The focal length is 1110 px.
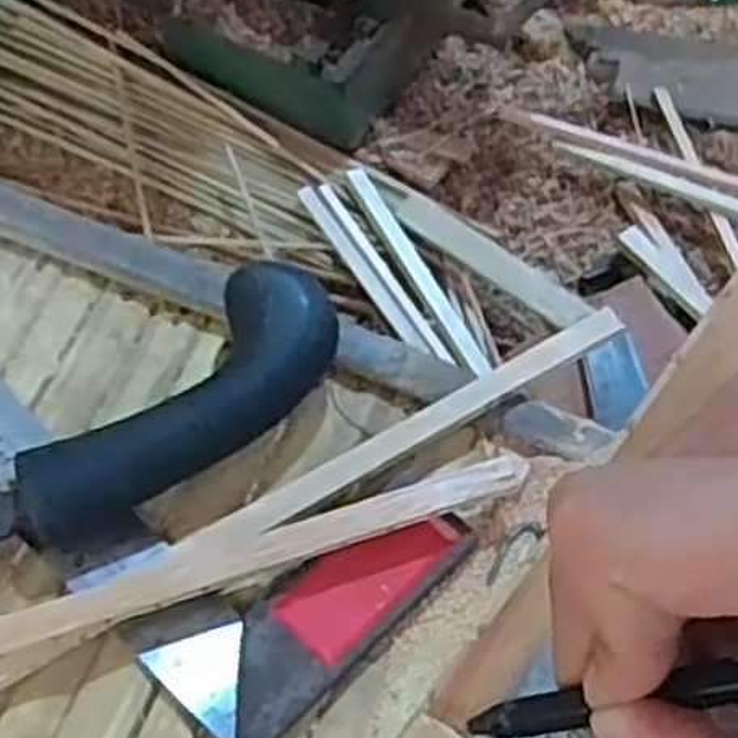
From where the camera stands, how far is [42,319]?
1.609 ft

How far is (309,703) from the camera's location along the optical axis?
41.1 cm

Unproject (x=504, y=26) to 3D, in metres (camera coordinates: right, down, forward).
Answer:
(0.114, -0.279, 0.929)

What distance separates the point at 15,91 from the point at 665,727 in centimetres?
87.9

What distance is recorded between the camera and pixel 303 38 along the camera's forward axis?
2.865ft

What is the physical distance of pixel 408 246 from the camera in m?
0.876

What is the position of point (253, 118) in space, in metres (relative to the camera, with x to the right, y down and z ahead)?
(-0.088, -0.197, 0.925)

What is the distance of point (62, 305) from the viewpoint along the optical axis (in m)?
0.494

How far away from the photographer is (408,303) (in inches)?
33.90

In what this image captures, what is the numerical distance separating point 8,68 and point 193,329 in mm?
550

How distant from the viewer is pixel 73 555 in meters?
0.440

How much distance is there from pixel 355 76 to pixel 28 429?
0.502 meters

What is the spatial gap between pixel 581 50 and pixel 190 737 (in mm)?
773

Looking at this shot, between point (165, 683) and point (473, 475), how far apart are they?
139 millimetres

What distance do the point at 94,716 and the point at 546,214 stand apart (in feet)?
2.103

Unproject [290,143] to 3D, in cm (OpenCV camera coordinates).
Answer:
(-5.8, -17.5, 90.8)

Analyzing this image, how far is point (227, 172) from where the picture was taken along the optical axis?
0.915 m

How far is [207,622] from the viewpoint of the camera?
422 mm
